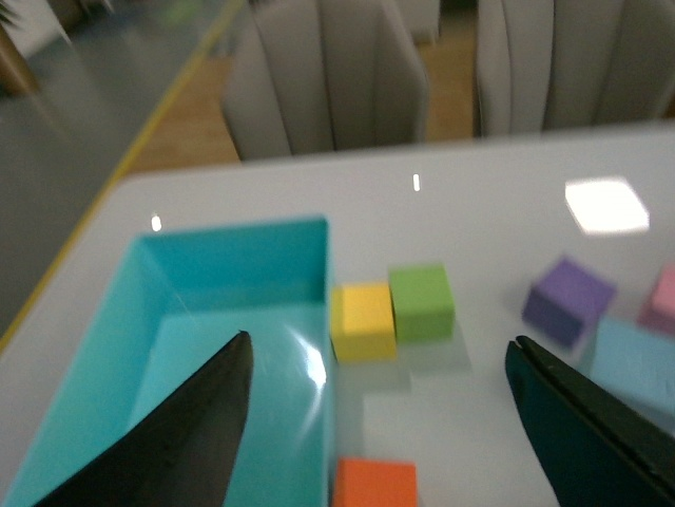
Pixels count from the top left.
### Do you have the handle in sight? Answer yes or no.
No.

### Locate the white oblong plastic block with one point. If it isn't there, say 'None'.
None

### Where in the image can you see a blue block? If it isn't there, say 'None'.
(x=639, y=364)

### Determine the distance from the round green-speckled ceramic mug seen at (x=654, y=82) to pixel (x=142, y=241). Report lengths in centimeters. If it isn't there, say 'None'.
None

